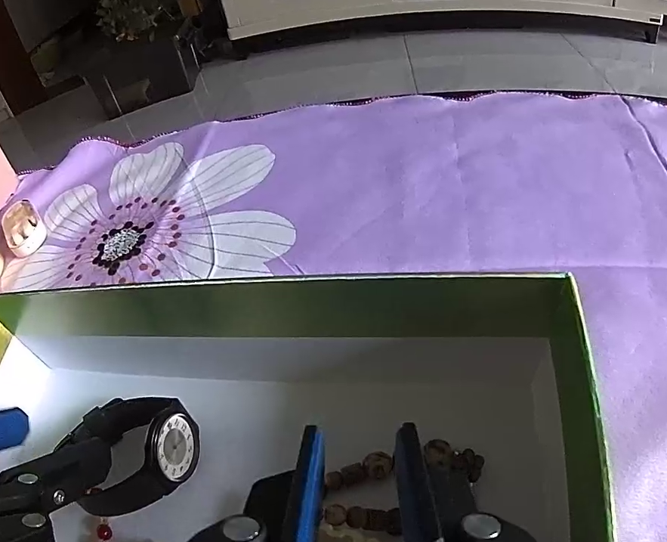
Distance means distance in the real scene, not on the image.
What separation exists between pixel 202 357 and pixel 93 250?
17.7 centimetres

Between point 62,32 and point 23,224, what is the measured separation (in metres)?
3.26

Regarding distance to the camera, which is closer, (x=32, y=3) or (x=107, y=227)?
(x=107, y=227)

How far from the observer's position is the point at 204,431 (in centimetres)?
20.4

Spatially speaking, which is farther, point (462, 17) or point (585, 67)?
point (462, 17)

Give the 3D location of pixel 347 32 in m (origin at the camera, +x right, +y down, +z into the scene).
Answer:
(0.042, -0.916, 1.619)

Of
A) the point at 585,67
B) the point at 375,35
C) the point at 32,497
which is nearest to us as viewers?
the point at 32,497

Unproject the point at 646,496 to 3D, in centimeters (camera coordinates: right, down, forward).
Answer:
(13.0, 9.1, 14.4)

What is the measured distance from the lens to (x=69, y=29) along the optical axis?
2.63 metres

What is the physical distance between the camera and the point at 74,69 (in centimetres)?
230.8

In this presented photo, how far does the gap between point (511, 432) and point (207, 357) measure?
5.46 inches

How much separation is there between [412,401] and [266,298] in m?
0.08

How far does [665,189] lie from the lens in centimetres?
25.9

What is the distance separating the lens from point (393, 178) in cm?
30.4

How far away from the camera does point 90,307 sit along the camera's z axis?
18.6 centimetres

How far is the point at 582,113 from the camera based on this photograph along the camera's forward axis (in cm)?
33.0

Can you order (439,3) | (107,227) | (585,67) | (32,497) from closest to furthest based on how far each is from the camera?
1. (32,497)
2. (107,227)
3. (585,67)
4. (439,3)

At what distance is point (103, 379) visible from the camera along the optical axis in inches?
9.21

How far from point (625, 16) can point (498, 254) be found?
1831 millimetres

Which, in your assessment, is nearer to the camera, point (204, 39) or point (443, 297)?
point (443, 297)

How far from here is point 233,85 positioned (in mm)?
1532

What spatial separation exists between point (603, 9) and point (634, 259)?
1748mm

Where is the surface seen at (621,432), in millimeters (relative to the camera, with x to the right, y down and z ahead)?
(126, 68, 166)
